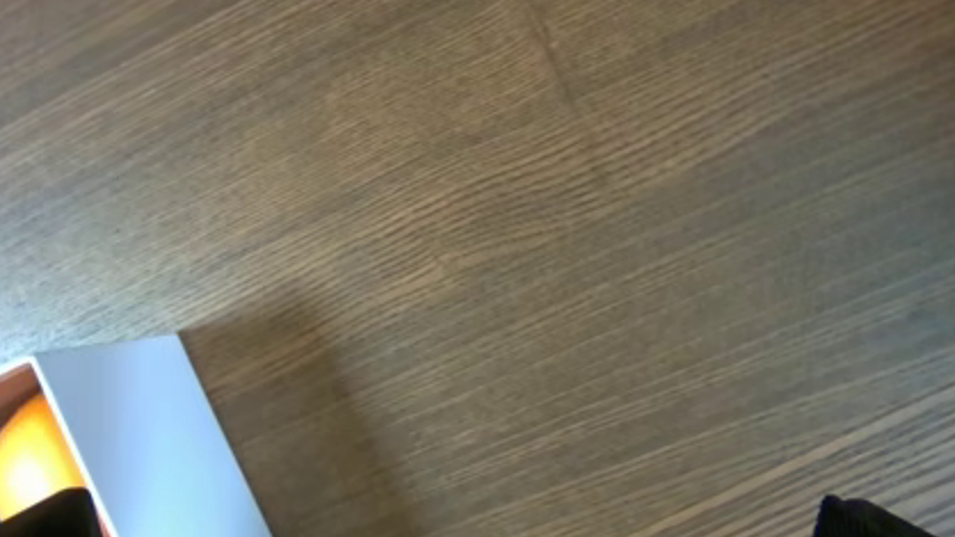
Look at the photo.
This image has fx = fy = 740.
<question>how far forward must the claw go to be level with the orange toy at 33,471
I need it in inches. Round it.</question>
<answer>5 inches</answer>
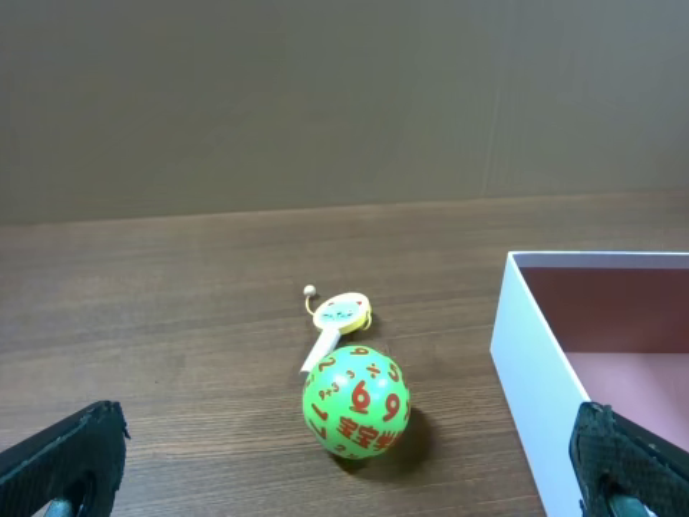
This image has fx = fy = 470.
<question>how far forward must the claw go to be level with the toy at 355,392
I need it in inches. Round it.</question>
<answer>5 inches</answer>
